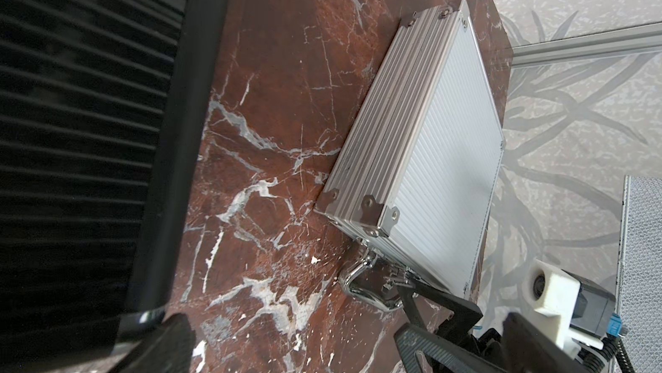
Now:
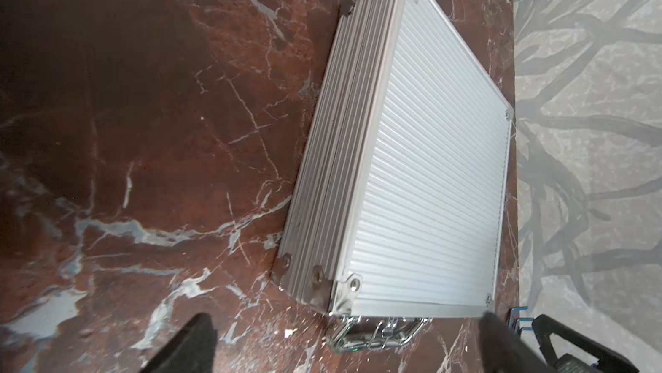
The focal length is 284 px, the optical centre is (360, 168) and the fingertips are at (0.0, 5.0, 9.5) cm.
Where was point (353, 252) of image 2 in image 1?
[398, 192]
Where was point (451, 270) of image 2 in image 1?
[444, 257]
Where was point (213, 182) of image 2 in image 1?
[296, 112]
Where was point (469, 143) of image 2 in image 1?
[475, 155]
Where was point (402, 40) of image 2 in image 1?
[452, 55]
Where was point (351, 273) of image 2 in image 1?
[394, 205]
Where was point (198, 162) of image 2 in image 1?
[290, 93]
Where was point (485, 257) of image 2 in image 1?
[467, 259]
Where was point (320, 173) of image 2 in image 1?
[373, 134]
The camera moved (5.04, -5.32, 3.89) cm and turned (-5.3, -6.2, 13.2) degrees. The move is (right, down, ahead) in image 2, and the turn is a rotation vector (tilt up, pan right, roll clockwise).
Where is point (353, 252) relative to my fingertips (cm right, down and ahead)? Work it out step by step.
Same point in image 1: (398, 192)
Lens distortion: small
With the camera's turn undone = (398, 192) rotated by (5.3, 6.2, -13.2) degrees = (431, 153)
Disparity in y = 153 - 252 = -99 px
Pixels from centre = 153 - 168 = -15 px
Depth = (focal length * move down - pixels from centre * move ahead) / disparity = (284 * (-5.32) - (-15) * 3.89) / (-99) = (-1510.88 - (-58.35)) / (-99) = -1452.53 / (-99) = 14.7 cm
Right of the camera: about -0.4 cm
Down from the camera: about 4.0 cm
Offset = (right, down, depth) - fingertips = (-0.4, 4.0, 14.7) - (0.0, 5.0, 9.5) = (-0.4, -1.0, 5.2) cm
Is that point where the fingertips would close? no
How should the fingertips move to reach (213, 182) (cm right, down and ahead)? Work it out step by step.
Same point in image 1: (296, 112)
Lens distortion: small
With the camera's turn undone = (296, 112) rotated by (5.3, 6.2, -13.2) degrees = (312, 99)
Disparity in x = 312 - 213 = 99 px
Pixels from centre = 312 - 360 = -48 px
Depth = (focal length * move right - pixels from centre * move ahead) / disparity = (284 * 5.04 - (-48) * 3.89) / 99 = (1431.36 - (-186.72)) / 99 = 1618.08 / 99 = 16.3 cm
Right of the camera = (x - centre x) * depth / focal length = (213 - 360) * 16.3 / 284 = -8.4 cm
Down from the camera = (y - centre y) * depth / focal length = (182 - 168) * 16.3 / 284 = 0.8 cm
Offset = (right, down, depth) - fingertips = (-8.4, 0.8, 16.3) - (0.0, 5.0, 9.5) = (-8.4, -4.2, 6.8) cm
Is that point where the fingertips would close? no
